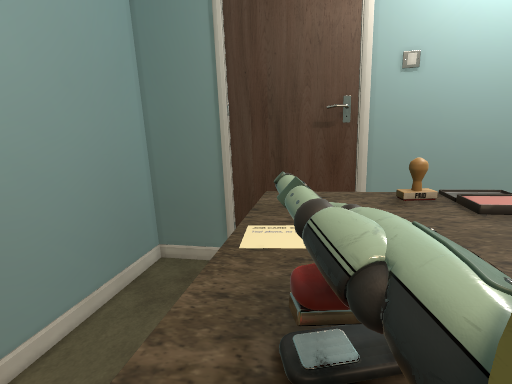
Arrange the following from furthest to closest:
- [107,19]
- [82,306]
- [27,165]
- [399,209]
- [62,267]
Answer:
[107,19]
[82,306]
[62,267]
[27,165]
[399,209]

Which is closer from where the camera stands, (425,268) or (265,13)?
(425,268)

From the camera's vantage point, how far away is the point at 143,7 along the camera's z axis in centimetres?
171.5

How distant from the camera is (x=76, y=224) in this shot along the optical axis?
1.356 metres

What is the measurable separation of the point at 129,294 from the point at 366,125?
66.50 inches

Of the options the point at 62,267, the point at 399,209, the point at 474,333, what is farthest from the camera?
the point at 62,267

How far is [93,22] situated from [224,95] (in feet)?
2.530

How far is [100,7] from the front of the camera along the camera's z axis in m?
1.498

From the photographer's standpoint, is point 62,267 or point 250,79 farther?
point 250,79

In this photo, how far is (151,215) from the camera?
6.482 ft

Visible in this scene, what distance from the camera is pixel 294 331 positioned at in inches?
7.49

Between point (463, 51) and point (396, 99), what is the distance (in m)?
0.375

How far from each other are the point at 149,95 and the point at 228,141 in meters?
0.622

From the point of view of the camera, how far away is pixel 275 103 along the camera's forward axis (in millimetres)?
1676

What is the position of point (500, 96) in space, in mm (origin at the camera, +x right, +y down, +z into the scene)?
(1273, -497, 1430)

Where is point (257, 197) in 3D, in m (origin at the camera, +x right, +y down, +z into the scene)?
(0.010, 0.037, 1.831)

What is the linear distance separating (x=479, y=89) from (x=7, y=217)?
225.4 cm

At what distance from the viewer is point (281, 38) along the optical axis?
1.590m

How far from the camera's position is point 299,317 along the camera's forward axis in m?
0.146

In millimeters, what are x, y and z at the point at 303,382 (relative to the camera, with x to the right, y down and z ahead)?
(25, 101, 145)

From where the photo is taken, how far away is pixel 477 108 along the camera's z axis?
146.2 cm

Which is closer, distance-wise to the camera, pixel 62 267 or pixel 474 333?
pixel 474 333

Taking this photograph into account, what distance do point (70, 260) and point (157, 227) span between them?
0.740 m
